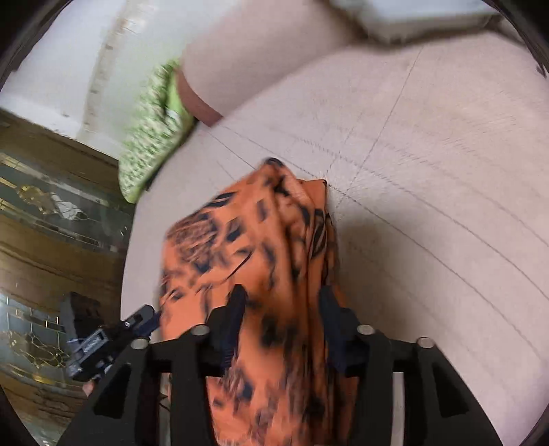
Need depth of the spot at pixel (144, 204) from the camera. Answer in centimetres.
67.2
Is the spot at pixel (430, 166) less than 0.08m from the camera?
nope
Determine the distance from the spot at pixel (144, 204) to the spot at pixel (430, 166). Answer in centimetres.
82.2
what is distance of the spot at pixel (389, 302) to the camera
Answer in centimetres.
12.5
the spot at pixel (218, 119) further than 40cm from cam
yep
